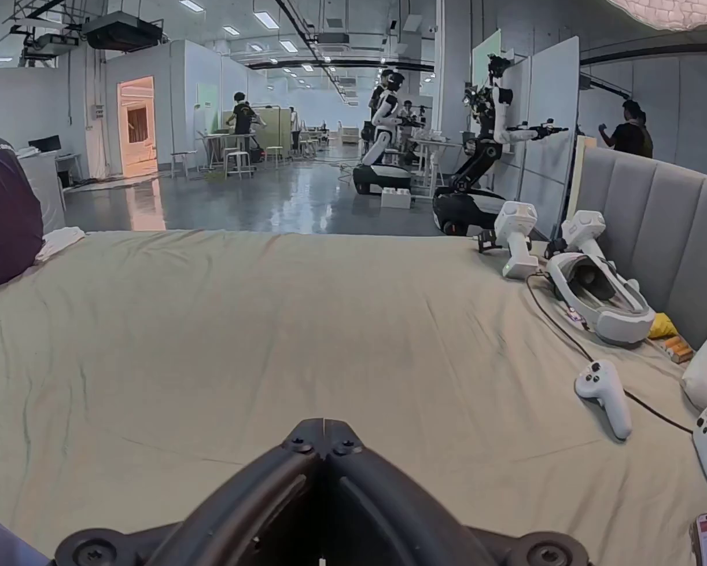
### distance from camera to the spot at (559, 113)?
216.8cm.

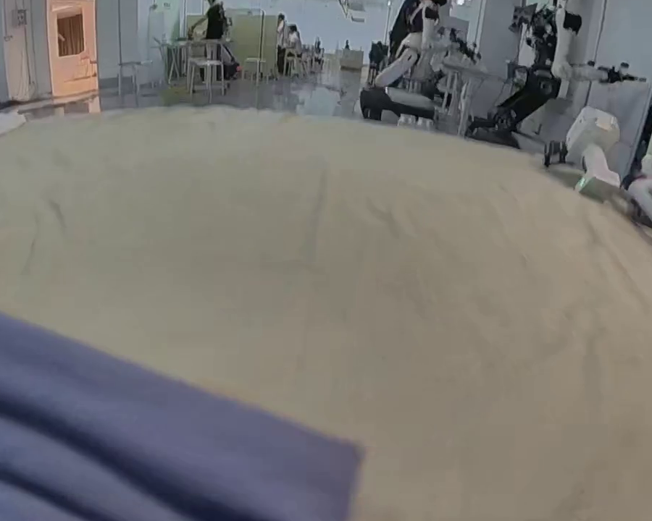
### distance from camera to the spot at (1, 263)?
26.7cm.

